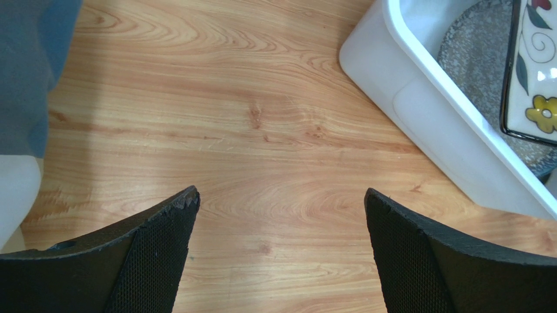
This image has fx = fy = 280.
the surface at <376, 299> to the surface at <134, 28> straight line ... 48.3 cm
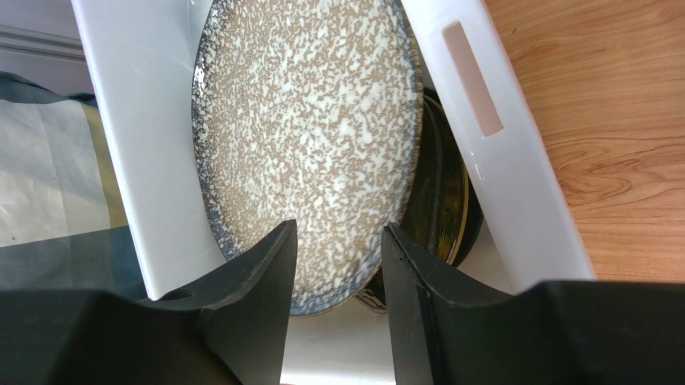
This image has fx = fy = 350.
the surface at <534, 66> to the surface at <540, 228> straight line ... 16.6 cm
